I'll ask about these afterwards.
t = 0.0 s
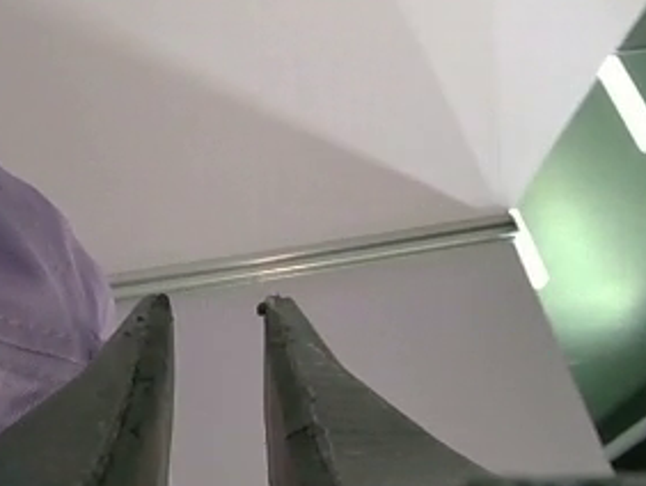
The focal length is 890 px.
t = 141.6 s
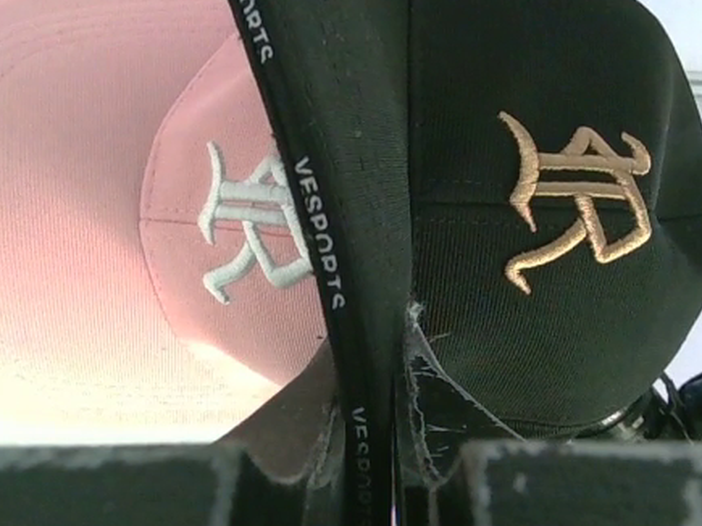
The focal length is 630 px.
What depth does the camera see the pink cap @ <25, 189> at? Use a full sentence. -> The pink cap @ <25, 189> lies at roughly 15.5 centimetres from the camera.
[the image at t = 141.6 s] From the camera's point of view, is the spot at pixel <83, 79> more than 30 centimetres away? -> no
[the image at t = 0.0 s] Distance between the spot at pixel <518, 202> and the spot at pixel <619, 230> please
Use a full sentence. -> The distance separating the spot at pixel <518, 202> and the spot at pixel <619, 230> is roughly 46.3 centimetres.
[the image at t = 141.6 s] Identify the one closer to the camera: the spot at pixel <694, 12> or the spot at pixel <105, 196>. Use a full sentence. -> Comparing the spot at pixel <694, 12> with the spot at pixel <105, 196>, the nearer to the camera is the spot at pixel <105, 196>.
